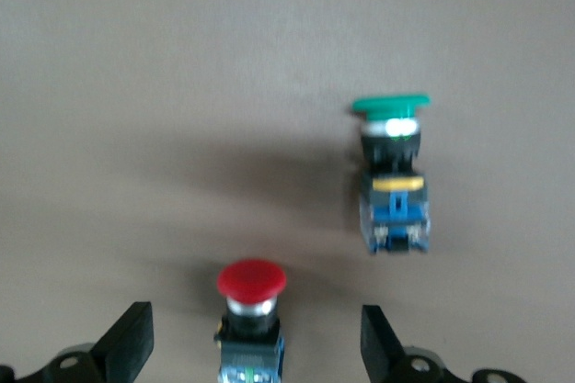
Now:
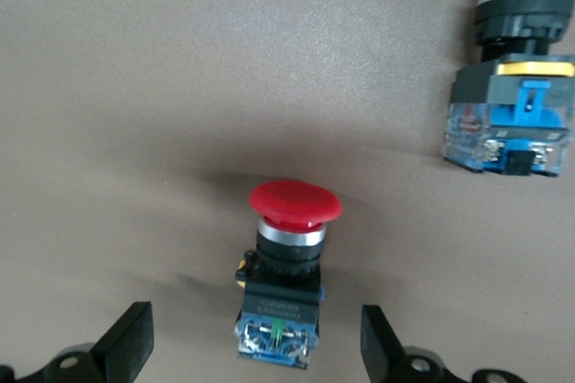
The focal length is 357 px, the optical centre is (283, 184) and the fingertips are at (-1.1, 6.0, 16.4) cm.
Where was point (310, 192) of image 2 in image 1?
[264, 270]
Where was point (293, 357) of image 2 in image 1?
out of view
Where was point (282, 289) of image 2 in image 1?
[249, 345]
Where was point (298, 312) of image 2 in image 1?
[262, 361]
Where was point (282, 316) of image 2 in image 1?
[251, 365]
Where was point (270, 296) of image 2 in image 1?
[241, 351]
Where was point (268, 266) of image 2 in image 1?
[237, 330]
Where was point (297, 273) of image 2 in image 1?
[258, 333]
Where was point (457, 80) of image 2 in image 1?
[360, 178]
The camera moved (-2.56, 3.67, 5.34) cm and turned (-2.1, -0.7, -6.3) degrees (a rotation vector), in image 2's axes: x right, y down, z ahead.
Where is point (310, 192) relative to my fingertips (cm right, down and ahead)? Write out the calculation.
Match in image 1: (264, 270)
Lens distortion: small
With the camera's turn undone = (264, 270) rotated by (2.1, 0.7, 6.3) degrees = (260, 254)
Shift in y = 254 - 192 = 62 px
Pixels from centre = 254 - 184 = 70 px
Depth = (focal length * move down - pixels from centre * move ahead) / shift = (357 * 3.67 - 70 * 5.34) / 62 = (1310.19 - 373.8) / 62 = 936.39 / 62 = 15.1 cm
Right of the camera = (x - centre x) * depth / focal length = (310 - 283) * 15.1 / 357 = 1.1 cm
Down from the camera = (y - centre y) * depth / focal length = (192 - 184) * 15.1 / 357 = 0.3 cm
From the fingertips = (right, down, depth) - fingertips = (1.1, 0.3, 15.1) - (-1.1, 6.0, 16.4) = (2.2, -5.7, -1.3) cm
Would the fingertips close on that exact spot? no
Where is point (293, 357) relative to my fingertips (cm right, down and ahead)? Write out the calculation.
Match in image 1: out of view, so can't triangulate
Estimated depth ≈ 15.5 cm
Right of the camera = (x - centre x) * depth / focal length = (293 - 283) * 15.5 / 357 = 0.4 cm
Down from the camera = (y - centre y) * depth / focal length = (357 - 184) * 15.5 / 357 = 7.5 cm
From the fingertips = (right, down, depth) - fingertips = (0.4, 7.5, 15.5) - (-1.1, 6.0, 16.4) = (1.5, 1.5, -0.9) cm
Would the fingertips close on that exact spot? maybe
